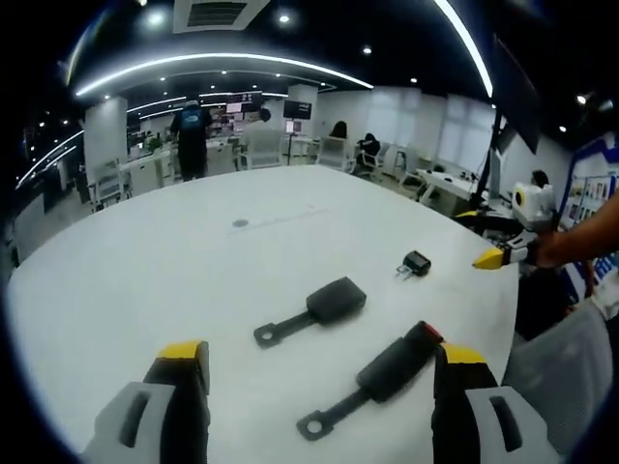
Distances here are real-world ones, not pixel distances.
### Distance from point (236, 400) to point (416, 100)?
about 243.7 inches

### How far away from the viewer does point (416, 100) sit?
about 154.1 inches

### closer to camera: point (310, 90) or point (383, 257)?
point (383, 257)

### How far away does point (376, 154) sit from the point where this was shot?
about 176.6 inches

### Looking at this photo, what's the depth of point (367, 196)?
about 30.3 inches

